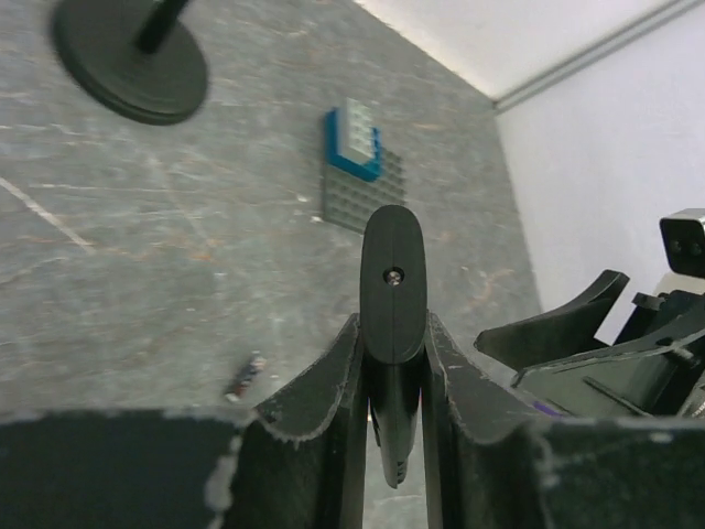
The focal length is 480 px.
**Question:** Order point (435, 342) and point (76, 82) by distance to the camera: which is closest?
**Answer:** Point (435, 342) is closer to the camera.

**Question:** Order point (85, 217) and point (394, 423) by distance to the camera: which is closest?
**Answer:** Point (394, 423) is closer to the camera.

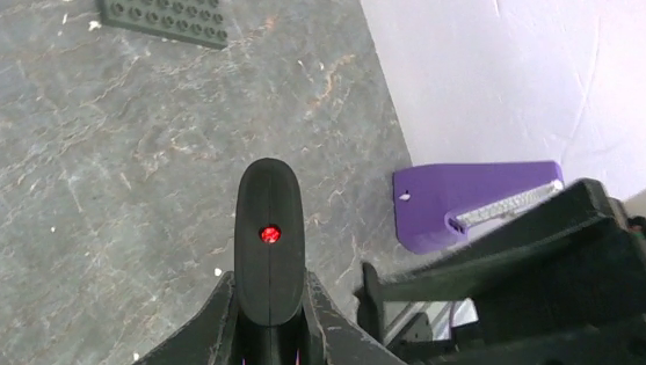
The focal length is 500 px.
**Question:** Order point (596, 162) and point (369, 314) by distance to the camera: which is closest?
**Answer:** Point (369, 314) is closer to the camera.

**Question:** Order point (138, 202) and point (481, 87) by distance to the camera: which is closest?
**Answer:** Point (138, 202) is closer to the camera.

